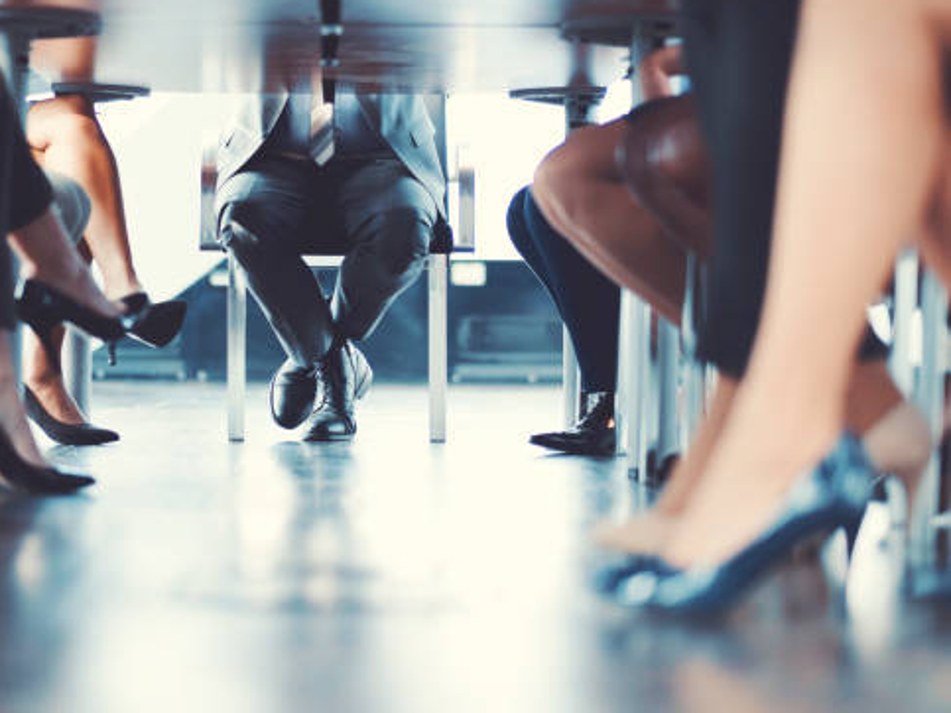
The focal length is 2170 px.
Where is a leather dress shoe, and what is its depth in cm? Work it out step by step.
Pixel: (339, 392)
Edge pixels: (325, 440), (351, 343)
Apparent span = sqrt((351 - 325)^2 + (440 - 343)^2) = 100 px
Real span: about 16.5 cm
Distance = focal length * real span / apparent span = 2170 * 16.5 / 100 = 358.1 cm
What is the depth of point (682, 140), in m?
2.424
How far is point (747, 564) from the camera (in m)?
1.951
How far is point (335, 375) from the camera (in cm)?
358.8
